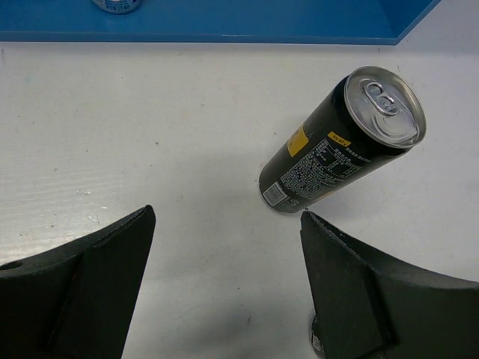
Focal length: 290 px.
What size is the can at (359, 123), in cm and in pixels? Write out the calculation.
Real size: about 14.2 cm
Edges: (259, 179), (413, 93)
Size in pixels = sqrt((413 - 259)^2 + (179 - 93)^2) = 176 px
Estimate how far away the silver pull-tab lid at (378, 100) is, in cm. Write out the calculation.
Real size: about 5.3 cm
Edges: (352, 74), (419, 140)
Size in pixels = sqrt((419 - 352)^2 + (140 - 74)^2) = 94 px
Distance from the camera = focal length * real size / size in pixels = 290 * 5.3 / 94 = 16.4 cm
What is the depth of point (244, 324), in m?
0.247
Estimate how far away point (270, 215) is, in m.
0.284
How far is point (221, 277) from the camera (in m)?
0.254
